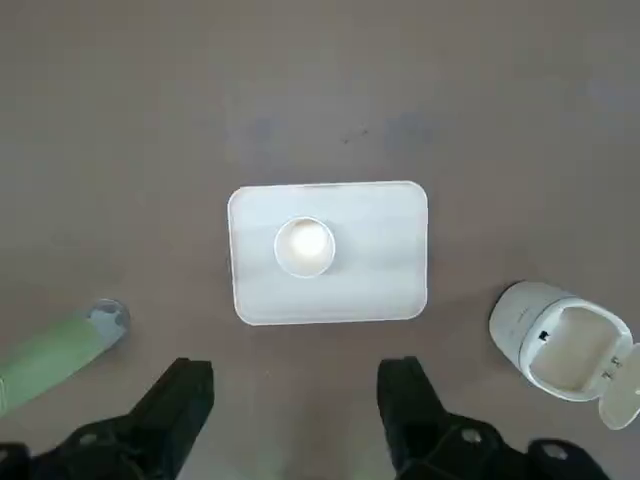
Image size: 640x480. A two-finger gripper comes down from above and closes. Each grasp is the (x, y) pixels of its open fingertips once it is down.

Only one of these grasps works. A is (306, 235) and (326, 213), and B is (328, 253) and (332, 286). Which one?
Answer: A

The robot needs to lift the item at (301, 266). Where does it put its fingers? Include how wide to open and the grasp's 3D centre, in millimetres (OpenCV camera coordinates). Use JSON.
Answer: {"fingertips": [[269, 234], [297, 243]], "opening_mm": 46, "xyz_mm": [-62, -8, 601]}

